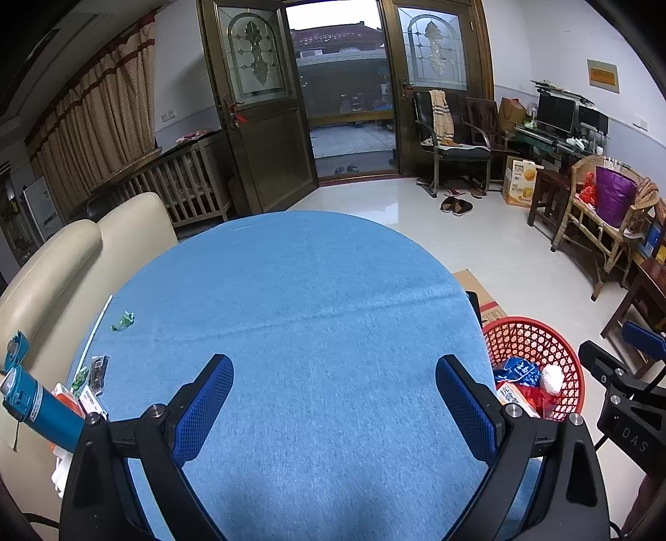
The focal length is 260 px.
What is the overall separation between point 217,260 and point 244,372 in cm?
32.4

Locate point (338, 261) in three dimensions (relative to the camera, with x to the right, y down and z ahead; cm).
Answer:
(1.3, -4.3, 47.5)

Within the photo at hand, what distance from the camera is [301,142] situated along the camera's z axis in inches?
81.55

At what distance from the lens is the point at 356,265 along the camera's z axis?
0.46 metres

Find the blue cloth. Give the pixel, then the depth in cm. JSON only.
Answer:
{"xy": [291, 312], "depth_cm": 39.4}

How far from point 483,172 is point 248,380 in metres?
2.52

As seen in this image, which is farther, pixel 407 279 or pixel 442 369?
pixel 407 279

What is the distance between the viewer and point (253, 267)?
0.51m

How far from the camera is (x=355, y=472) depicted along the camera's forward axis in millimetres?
209

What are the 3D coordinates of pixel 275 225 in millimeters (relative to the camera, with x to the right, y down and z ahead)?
(-145, -154, 635)

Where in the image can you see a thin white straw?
(91, 338)

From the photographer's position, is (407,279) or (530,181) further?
(530,181)

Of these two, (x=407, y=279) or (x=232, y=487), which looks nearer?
(x=232, y=487)

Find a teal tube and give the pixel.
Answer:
[42, 410]

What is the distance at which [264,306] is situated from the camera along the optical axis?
414mm

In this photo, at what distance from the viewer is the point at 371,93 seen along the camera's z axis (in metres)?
2.00

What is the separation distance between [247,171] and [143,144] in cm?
161.6

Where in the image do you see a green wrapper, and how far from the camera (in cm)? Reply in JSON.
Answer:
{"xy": [124, 321], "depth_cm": 42.3}

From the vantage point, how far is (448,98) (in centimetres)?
175.0

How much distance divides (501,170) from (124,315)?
114.85 inches

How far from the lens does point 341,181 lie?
2.52 metres
